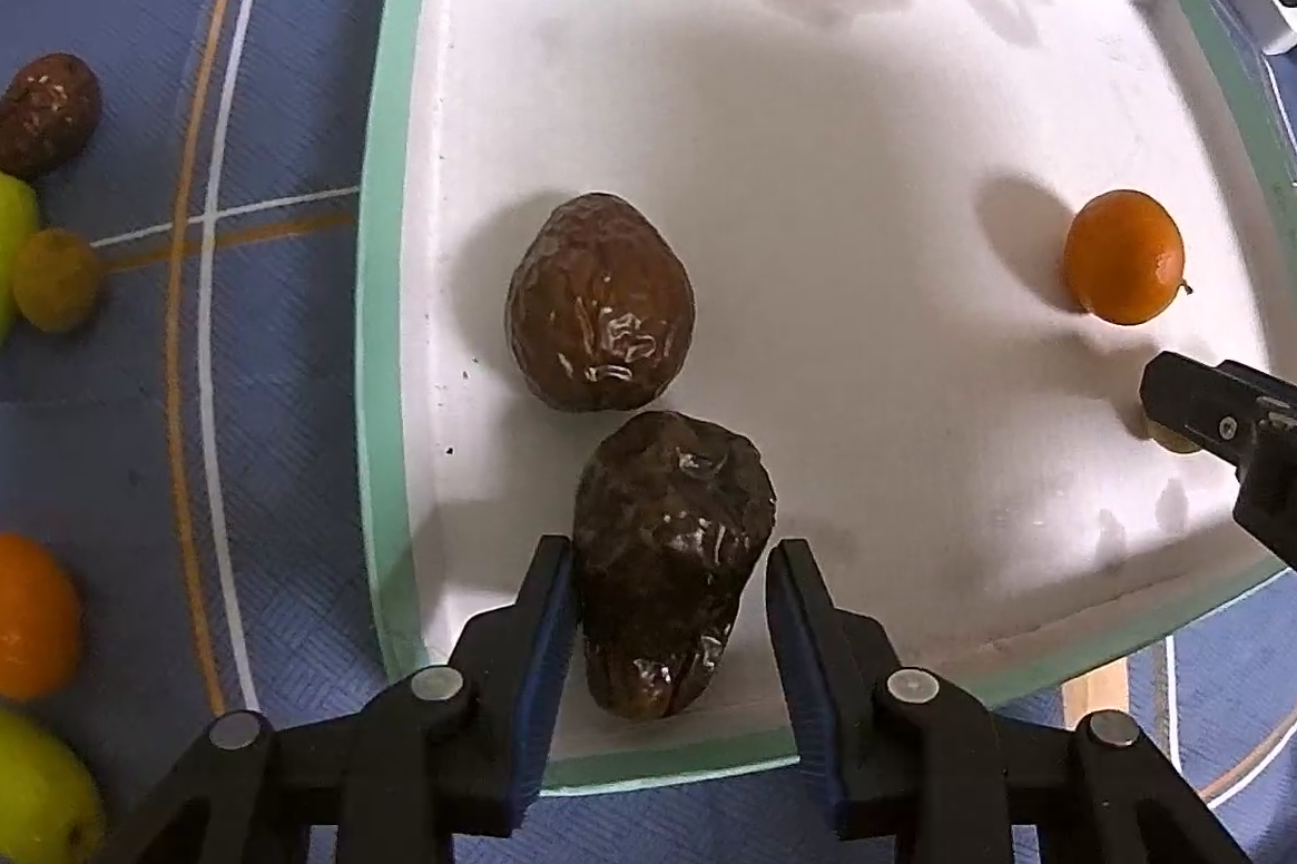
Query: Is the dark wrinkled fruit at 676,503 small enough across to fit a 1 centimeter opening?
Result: no
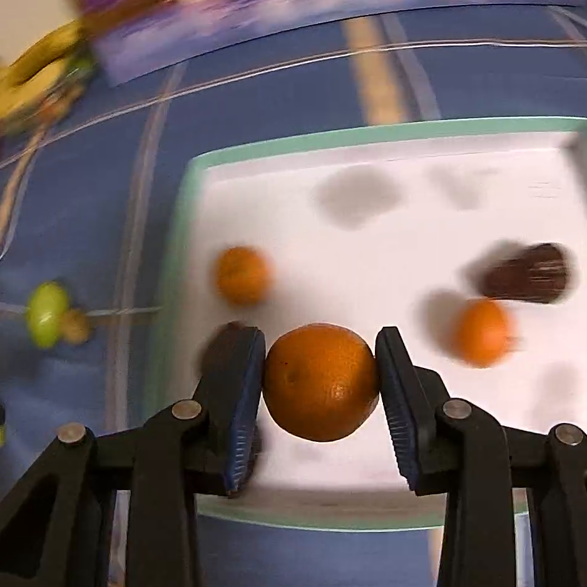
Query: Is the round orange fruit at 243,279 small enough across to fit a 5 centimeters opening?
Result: yes
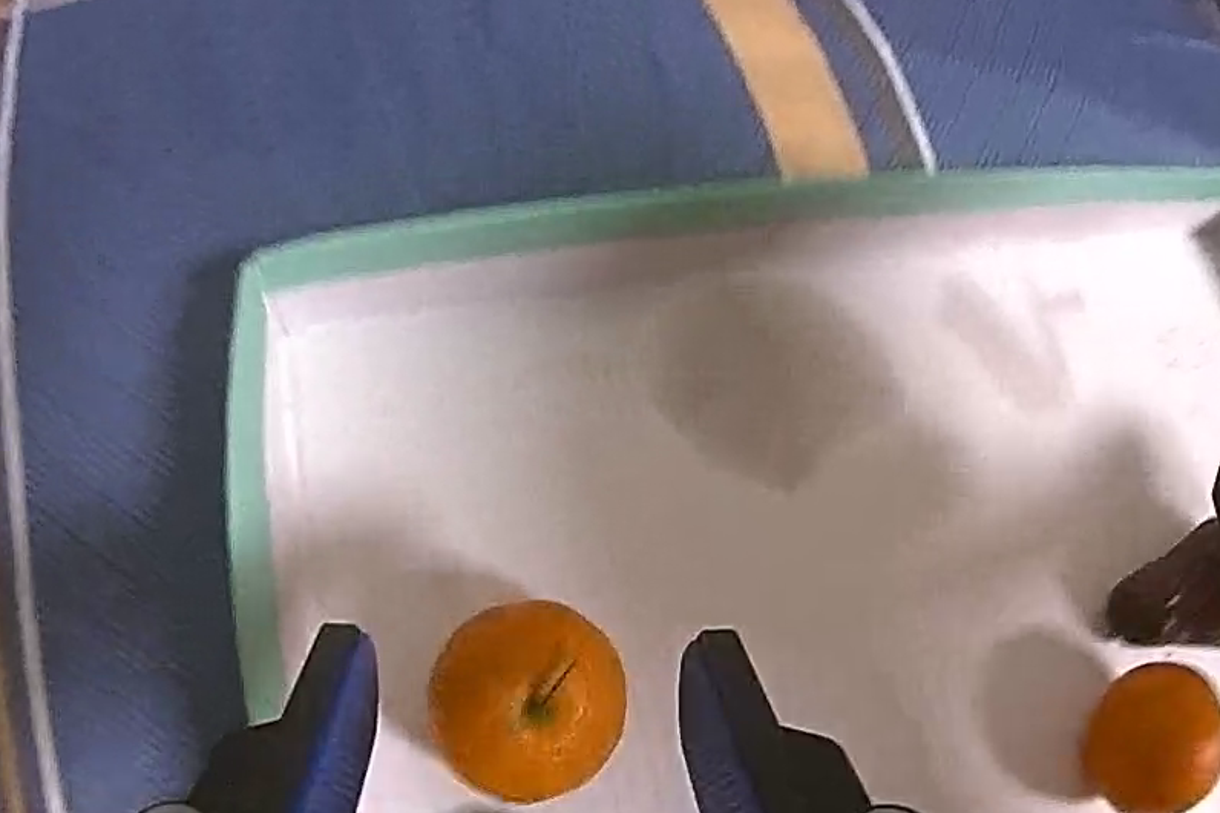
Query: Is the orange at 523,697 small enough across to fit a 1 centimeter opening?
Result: no
